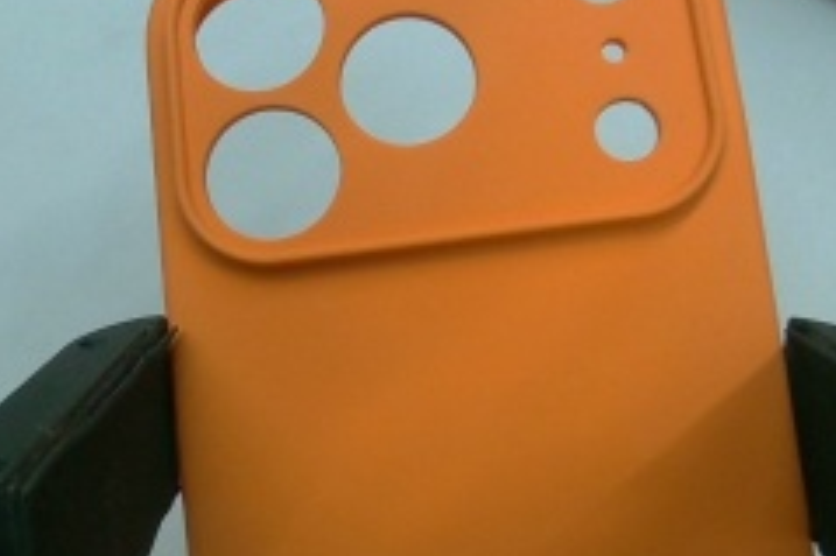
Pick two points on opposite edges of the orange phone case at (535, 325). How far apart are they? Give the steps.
True span ≈ 6.7 cm
Endpoints: (177, 362), (772, 302)
Apparent span = sqrt((772 - 177)^2 + (362 - 302)^2) = 598 px
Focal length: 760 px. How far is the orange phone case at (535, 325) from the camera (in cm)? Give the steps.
Depth = focal length * true span / apparent span = 760 * 6.7 / 598 = 8.5 cm
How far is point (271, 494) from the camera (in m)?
0.086
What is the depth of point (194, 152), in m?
0.087
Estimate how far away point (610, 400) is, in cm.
8.4
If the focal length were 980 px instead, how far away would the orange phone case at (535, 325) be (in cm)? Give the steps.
Depth = focal length * true span / apparent span = 980 * 6.7 / 598 = 11.0 cm
